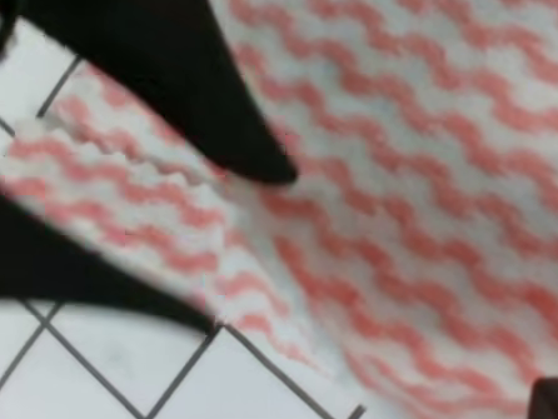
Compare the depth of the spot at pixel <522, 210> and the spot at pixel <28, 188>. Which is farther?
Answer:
the spot at pixel <28, 188>
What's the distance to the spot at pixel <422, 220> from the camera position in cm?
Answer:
20.7 cm
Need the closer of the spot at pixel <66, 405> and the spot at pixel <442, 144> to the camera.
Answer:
the spot at pixel <442, 144>
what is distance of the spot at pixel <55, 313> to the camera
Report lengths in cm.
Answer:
24.7 cm
